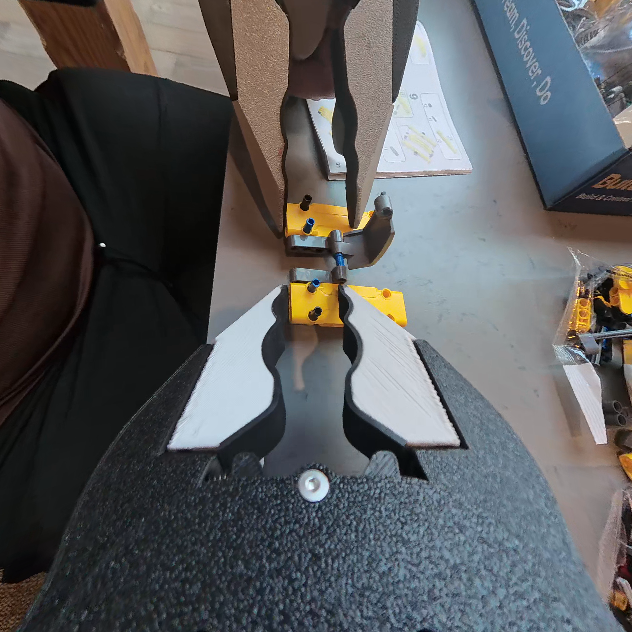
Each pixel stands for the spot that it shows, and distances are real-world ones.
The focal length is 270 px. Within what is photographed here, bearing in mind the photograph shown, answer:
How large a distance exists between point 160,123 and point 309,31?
0.789 feet

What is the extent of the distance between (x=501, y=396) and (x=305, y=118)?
0.244 m

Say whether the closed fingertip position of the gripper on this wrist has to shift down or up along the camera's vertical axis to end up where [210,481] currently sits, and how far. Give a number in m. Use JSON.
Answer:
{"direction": "down", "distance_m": 0.050}

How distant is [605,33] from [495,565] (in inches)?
17.48

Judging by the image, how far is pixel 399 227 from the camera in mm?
192

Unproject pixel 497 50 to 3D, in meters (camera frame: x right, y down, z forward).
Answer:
(0.183, -0.267, 0.267)

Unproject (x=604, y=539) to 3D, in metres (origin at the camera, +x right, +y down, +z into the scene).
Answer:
(0.139, 0.108, 0.128)

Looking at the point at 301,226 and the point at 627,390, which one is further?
the point at 627,390

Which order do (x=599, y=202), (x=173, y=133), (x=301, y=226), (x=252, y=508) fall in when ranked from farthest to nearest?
(x=173, y=133) > (x=599, y=202) > (x=301, y=226) > (x=252, y=508)

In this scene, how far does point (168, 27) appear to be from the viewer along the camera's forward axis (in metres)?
1.133

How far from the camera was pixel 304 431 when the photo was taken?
141 mm

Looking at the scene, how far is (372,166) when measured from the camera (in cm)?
15.0

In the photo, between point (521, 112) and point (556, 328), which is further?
point (521, 112)

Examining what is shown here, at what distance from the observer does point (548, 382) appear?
0.175 metres

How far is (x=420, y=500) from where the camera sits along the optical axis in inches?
1.95

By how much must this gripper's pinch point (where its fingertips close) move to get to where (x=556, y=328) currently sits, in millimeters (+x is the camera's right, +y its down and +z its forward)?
(172, 23, 37)

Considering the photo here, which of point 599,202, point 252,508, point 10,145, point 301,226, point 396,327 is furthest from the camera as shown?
point 599,202

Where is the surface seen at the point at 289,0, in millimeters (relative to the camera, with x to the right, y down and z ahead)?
(-13, -152, 128)

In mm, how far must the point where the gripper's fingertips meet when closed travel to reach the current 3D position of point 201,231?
248

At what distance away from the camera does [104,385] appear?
211 millimetres

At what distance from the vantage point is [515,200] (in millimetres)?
221

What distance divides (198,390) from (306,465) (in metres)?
0.086

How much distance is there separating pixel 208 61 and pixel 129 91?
118.9 cm

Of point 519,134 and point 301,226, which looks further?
point 519,134

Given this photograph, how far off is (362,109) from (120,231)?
25.6 cm

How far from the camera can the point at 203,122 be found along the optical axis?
12.43 inches

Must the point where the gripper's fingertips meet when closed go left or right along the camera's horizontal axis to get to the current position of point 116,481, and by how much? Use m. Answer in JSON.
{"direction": "left", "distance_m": 0.041}
